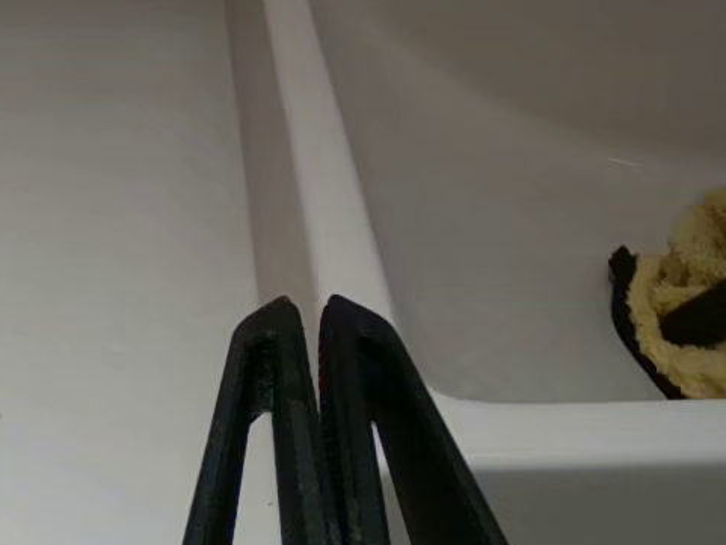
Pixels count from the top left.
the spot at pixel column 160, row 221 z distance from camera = 33.4 centimeters.
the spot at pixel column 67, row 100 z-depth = 39.0 centimeters.
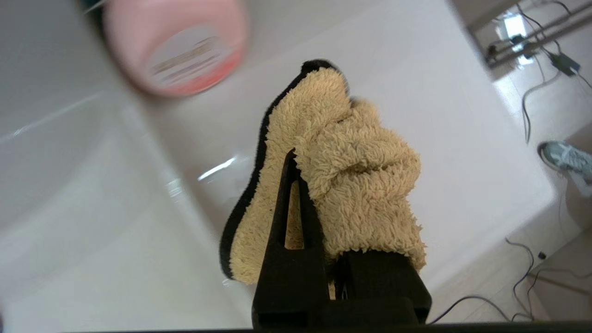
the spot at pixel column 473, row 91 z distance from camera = 36.1 centimeters.
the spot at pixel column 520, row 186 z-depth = 36.5 centimeters.
